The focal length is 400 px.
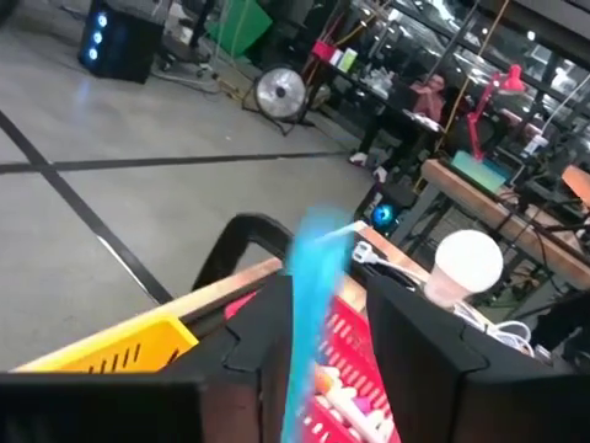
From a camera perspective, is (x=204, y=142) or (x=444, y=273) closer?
(x=444, y=273)

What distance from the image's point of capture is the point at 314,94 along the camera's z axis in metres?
4.231

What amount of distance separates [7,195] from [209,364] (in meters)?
1.822

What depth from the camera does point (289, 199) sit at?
2.779 m

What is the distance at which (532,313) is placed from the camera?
1.509 m

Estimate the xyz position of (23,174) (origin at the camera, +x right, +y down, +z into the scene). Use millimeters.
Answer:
(-1131, -198, 1658)

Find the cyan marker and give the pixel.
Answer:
[311,308]

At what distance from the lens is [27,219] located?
1464 mm

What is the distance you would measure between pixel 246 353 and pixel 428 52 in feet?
14.685

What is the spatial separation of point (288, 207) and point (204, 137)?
2.813 ft

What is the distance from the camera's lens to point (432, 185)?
1.642 m

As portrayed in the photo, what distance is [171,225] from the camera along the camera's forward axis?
1.874 m

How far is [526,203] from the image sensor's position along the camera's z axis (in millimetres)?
1549

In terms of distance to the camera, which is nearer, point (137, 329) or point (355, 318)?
point (137, 329)

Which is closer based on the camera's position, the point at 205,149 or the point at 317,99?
the point at 205,149

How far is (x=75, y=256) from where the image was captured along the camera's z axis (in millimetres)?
1441

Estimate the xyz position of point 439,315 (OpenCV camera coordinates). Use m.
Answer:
(0.029, 0.019, 0.079)

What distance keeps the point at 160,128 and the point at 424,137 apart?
7.841 ft
